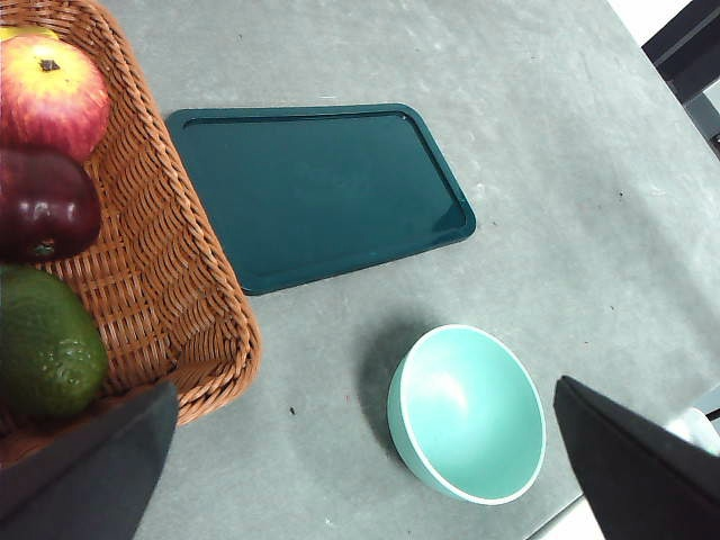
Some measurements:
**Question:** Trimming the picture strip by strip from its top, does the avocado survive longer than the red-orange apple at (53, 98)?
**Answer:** Yes.

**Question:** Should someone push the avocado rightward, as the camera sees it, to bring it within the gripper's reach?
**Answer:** Yes.

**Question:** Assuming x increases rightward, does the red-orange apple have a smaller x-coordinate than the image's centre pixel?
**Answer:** Yes.

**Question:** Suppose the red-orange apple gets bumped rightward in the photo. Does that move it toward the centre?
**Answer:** Yes.

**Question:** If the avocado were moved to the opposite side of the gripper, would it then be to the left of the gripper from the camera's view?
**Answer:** No.

